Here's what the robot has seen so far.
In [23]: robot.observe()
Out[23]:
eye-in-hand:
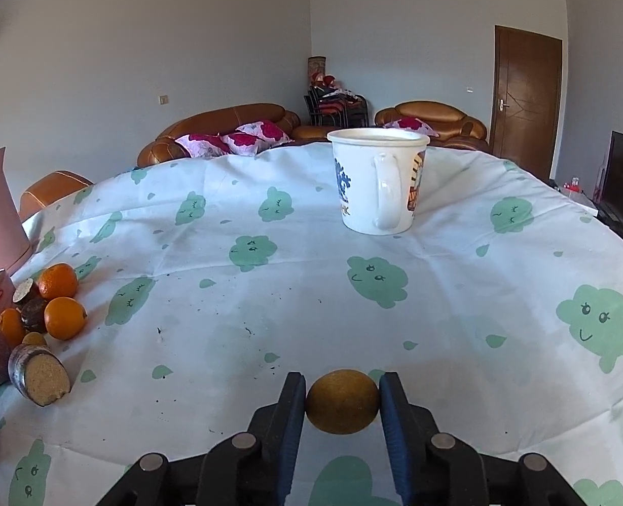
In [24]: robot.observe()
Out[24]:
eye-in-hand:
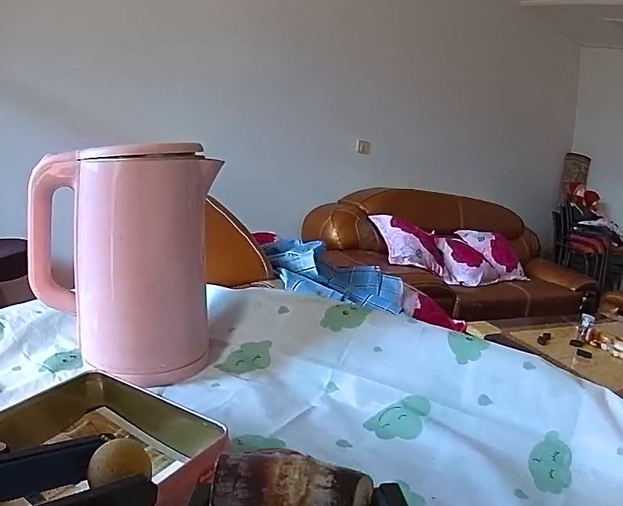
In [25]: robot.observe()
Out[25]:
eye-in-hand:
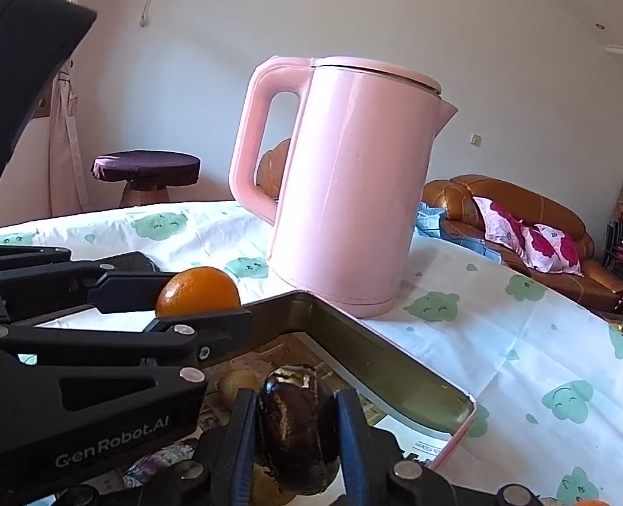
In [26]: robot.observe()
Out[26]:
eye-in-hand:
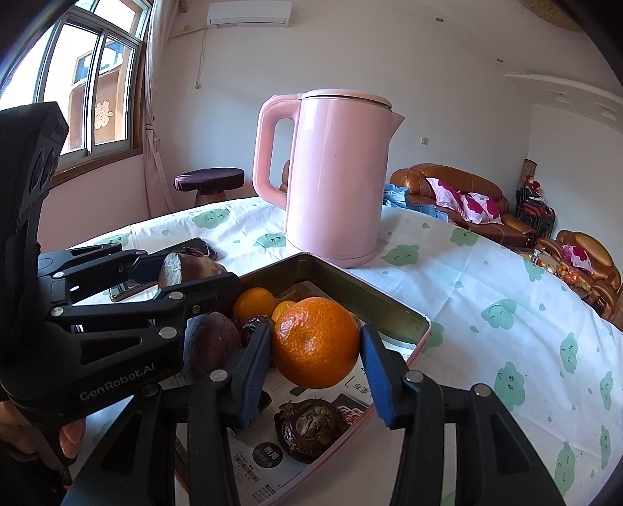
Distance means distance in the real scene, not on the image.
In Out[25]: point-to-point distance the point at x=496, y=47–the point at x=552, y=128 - 937 millimeters.
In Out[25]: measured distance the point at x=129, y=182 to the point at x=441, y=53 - 2287 millimeters.
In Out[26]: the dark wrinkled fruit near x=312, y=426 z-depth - 109 millimeters.
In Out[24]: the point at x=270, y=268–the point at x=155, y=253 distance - 997 millimeters.
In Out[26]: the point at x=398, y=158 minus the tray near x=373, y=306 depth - 2186 millimeters.
